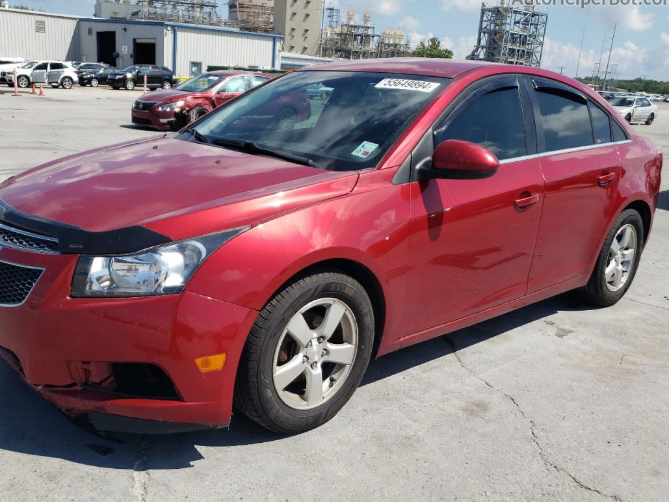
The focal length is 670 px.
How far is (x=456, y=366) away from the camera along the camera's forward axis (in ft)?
13.3

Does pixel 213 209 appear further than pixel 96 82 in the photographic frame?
No

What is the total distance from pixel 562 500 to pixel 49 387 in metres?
2.15

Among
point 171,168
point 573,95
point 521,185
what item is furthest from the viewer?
point 573,95

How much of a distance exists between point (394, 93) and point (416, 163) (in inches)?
23.2

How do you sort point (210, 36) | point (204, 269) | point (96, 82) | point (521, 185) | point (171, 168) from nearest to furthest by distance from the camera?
point (204, 269), point (171, 168), point (521, 185), point (96, 82), point (210, 36)

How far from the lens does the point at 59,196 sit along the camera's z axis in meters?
2.96

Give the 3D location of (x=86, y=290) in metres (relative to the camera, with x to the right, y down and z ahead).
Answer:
(-0.95, 0.15, 2.52)

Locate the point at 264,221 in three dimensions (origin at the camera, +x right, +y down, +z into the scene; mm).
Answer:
(-287, -122, 2755)

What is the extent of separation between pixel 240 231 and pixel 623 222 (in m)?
3.38

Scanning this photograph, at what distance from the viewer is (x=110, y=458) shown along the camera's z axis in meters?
2.82

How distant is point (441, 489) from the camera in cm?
281

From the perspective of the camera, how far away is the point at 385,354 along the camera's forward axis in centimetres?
386

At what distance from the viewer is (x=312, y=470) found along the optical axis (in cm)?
286

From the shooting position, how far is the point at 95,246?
2550 millimetres

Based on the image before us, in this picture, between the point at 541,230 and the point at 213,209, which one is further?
the point at 541,230

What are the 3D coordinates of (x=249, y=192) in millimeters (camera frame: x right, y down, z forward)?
(-368, -254, 2888)

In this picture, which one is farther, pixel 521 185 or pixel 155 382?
pixel 521 185

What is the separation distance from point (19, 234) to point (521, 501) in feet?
7.73

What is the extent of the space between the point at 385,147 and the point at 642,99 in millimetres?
36178

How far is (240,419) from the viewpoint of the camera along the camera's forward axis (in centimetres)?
323

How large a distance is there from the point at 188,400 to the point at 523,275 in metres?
2.29

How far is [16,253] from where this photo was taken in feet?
8.82
